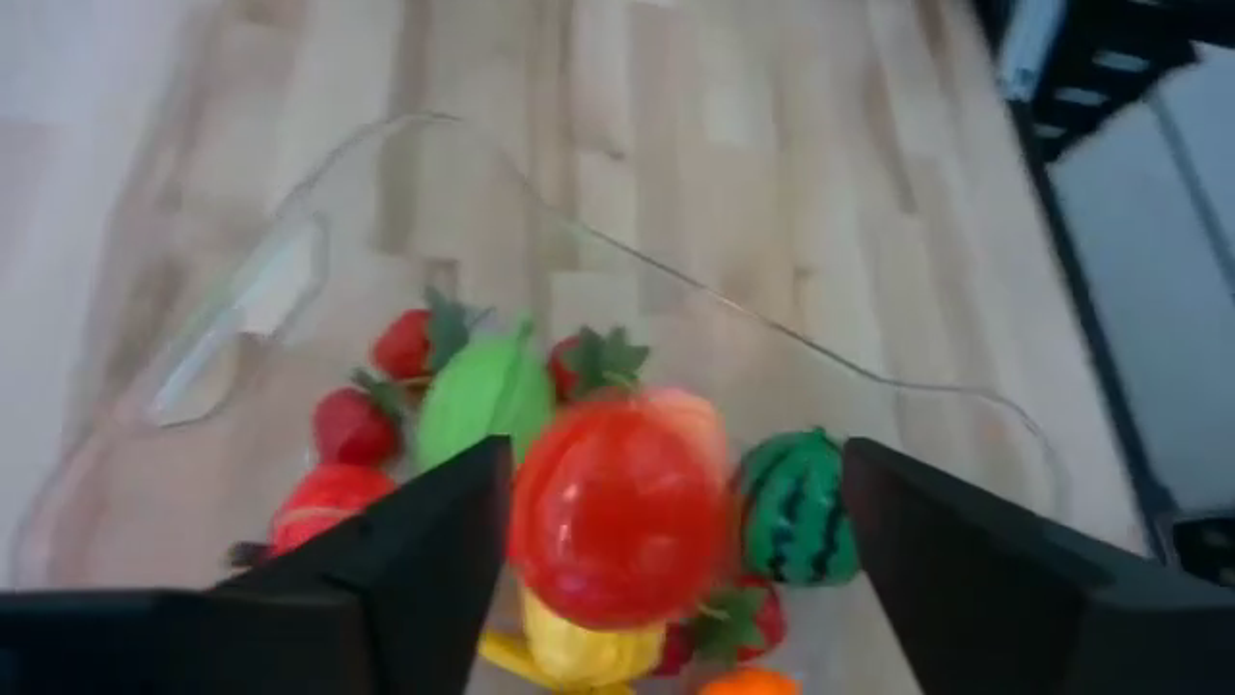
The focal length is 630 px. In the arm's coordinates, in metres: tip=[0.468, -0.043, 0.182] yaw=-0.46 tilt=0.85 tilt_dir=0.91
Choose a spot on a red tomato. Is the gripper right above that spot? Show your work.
Red tomato: pixel (340, 489)
Where the gripper would land: (635, 508)
Gap right in the picture ≈ -0.078 m
Gap up in the picture ≈ 0.020 m
Picture right, in the arm's axes = (cos(yaw), sin(yaw)) = (cos(-0.46), sin(-0.46)) = (0.896, -0.444)
Picture up, in the arm's axes = (-sin(yaw), cos(yaw)) = (0.444, 0.896)
Move = gap right × picture right + gap up × picture up = -0.078 × (0.896, -0.444) + 0.020 × (0.444, 0.896) = (-0.061, 0.053) m
New position = tip + move = (0.468, -0.043) + (-0.061, 0.053) = (0.407, 0.010) m
Distance to move = √((-0.061)² + 0.053²) = 0.081 m
Lined up (within 0.02 m)? 0.081 ≥ 0.02, so no
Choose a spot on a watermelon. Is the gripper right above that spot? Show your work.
Watermelon: pixel (799, 551)
Where the gripper would land: (635, 508)
Gap right in the picture ≈ 0.082 m
Gap up in the picture ≈ 0.007 m (measured parallel to the ground, though from here the point appears below the landing spot)
Picture right, in the arm's axes = (cos(yaw), sin(yaw)) = (cos(-0.46), sin(-0.46)) = (0.896, -0.444)
Picture up, in the arm's axes = (-sin(yaw), cos(yaw)) = (0.444, 0.896)
Move = gap right × picture right + gap up × picture up = 0.082 × (0.896, -0.444) + 0.007 × (0.444, 0.896) = (0.077, -0.030) m
New position = tip + move = (0.468, -0.043) + (0.077, -0.030) = (0.545, -0.073) m
Distance to move = √(0.077² + (-0.030)²) = 0.083 m
Lined up (within 0.02 m)? 0.083 ≥ 0.02, so no
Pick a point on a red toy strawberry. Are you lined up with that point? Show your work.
Red toy strawberry: pixel (357, 416)
Where the gripper would land: (635, 508)
Gap right in the picture ≈ -0.081 m
Gap up in the picture ≈ 0.051 m
Picture right, in the arm's axes = (cos(yaw), sin(yaw)) = (cos(-0.46), sin(-0.46)) = (0.896, -0.444)
Picture up, in the arm's axes = (-sin(yaw), cos(yaw)) = (0.444, 0.896)
Move = gap right × picture right + gap up × picture up = -0.081 × (0.896, -0.444) + 0.051 × (0.444, 0.896) = (-0.050, 0.082) m
New position = tip + move = (0.468, -0.043) + (-0.050, 0.082) = (0.418, 0.039) m
Distance to move = √((-0.050)² + 0.082²) = 0.096 m
Lined up (within 0.02 m)? 0.096 ≥ 0.02, so no
